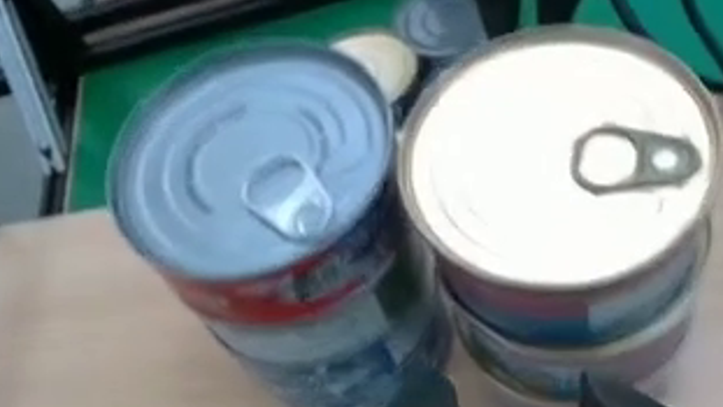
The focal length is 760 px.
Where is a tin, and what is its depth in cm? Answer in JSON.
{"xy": [249, 194], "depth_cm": 21.3}
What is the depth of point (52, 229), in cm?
39.0
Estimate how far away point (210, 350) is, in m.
0.337
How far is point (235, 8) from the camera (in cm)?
66.2
